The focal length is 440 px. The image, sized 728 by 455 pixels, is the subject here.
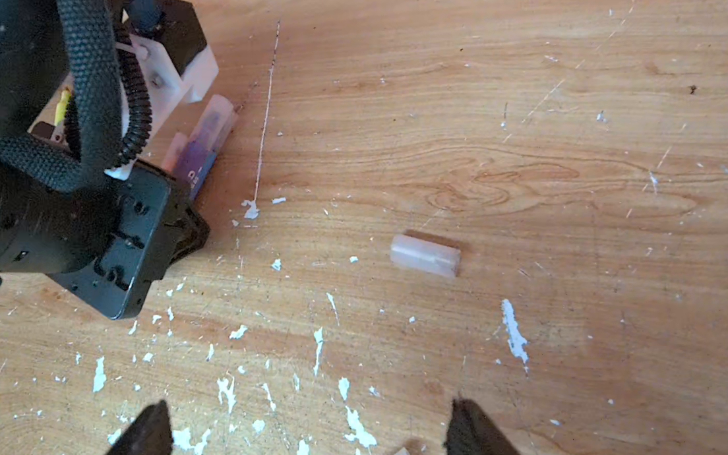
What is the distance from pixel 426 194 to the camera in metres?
0.277

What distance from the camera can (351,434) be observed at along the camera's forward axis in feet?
0.783

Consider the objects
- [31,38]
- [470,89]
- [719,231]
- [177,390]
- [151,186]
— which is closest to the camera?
[31,38]

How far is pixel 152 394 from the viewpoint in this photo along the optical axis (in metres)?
0.271

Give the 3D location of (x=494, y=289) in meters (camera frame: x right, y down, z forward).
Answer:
(0.066, 0.029, 0.248)

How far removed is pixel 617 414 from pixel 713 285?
7.2cm

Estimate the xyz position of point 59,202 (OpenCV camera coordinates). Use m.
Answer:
(-0.129, -0.010, 0.173)

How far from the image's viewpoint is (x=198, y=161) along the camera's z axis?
0.313 m

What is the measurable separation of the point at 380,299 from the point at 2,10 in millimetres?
210

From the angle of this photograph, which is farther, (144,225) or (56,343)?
(56,343)

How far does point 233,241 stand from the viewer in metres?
0.297

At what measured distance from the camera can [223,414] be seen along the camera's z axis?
25.7 centimetres

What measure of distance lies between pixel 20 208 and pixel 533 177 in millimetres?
252

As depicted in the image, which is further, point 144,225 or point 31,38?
point 144,225

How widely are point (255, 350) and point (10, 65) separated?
0.193 meters

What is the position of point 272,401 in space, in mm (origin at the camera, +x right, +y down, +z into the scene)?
(-53, 89, 254)

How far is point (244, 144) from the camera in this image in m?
0.327

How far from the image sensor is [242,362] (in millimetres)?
266

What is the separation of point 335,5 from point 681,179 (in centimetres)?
26.5

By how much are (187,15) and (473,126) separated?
0.182m

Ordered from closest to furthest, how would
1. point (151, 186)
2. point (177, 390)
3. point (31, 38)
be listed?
point (31, 38)
point (151, 186)
point (177, 390)

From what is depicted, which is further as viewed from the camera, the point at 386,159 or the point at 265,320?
the point at 386,159

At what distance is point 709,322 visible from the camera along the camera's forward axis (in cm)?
22.3
